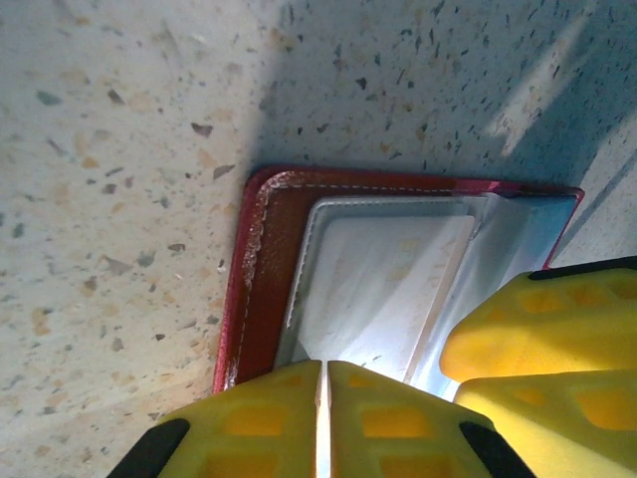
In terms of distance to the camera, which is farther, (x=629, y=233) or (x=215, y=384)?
(x=629, y=233)

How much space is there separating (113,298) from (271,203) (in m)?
0.029

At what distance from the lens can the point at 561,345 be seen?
10.2 centimetres

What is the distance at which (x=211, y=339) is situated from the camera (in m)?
0.078

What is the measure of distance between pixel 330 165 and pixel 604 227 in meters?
0.241

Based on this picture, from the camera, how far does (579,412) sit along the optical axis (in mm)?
76

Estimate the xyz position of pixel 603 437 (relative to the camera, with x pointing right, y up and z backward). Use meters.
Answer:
(0.053, -0.037, -0.071)

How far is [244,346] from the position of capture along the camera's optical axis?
7.8 cm

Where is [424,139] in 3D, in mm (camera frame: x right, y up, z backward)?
(25, 23, -89)

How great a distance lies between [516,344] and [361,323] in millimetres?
44

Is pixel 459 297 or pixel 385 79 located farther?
pixel 459 297

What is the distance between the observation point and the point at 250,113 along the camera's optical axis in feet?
0.197

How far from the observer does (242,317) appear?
7.5cm

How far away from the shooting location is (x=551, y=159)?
0.458ft

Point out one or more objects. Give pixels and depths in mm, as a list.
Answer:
- pale credit card (378, 280): 95 mm

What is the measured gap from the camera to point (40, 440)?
6.5cm

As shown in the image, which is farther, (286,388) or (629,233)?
(629,233)

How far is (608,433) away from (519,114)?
0.082m
